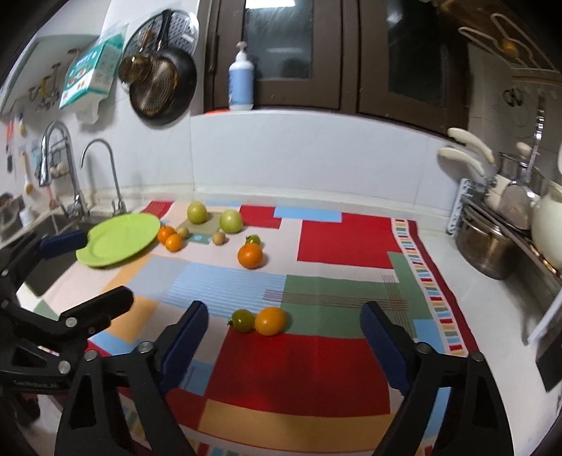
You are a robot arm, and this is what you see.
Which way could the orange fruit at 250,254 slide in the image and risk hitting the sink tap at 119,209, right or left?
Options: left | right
left
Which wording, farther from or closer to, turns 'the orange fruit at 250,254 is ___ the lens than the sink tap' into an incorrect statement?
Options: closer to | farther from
farther from
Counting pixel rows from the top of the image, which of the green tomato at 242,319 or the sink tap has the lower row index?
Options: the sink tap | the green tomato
the sink tap
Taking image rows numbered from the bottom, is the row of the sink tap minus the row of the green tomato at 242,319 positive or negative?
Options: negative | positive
positive
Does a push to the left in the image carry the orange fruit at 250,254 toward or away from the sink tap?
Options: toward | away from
toward
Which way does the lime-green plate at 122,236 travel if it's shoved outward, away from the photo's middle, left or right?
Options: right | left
left
